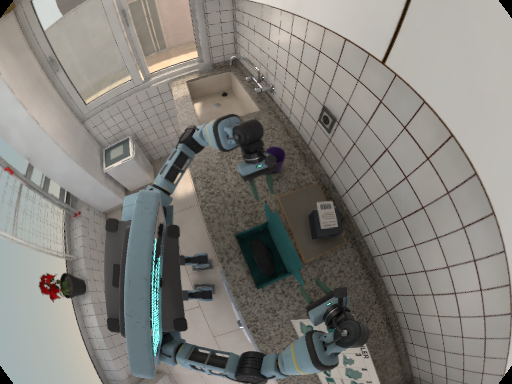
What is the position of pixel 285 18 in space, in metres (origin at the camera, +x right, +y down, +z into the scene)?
(0.134, -0.786, 0.577)

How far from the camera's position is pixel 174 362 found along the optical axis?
1.229 feet

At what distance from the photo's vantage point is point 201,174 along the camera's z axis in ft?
2.929

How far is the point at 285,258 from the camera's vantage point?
65.9 cm

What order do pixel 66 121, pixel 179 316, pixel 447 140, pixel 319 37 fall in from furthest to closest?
pixel 66 121, pixel 319 37, pixel 179 316, pixel 447 140

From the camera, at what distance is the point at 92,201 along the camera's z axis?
1411 millimetres

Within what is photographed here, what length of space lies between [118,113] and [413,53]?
6.242 ft

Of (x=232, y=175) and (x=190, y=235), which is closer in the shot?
(x=232, y=175)

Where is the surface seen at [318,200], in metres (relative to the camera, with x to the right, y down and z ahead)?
(0.291, 0.040, 0.833)

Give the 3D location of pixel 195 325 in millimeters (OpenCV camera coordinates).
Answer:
(-535, 1181, 1294)

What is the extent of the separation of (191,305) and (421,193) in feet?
5.751

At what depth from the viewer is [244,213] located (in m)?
0.814

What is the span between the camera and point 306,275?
0.702 metres

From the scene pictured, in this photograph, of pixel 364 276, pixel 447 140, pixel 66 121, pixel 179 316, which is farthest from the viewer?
pixel 66 121

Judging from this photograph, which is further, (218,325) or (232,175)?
(218,325)

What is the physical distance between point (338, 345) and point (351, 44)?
0.801 meters

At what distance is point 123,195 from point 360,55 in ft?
7.361

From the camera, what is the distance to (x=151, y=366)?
151mm

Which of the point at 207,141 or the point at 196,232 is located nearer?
the point at 207,141

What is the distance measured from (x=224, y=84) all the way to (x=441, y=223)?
5.679 ft

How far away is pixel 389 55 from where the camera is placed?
103mm

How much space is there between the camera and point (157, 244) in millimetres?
289

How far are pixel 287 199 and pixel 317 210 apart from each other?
0.154 m
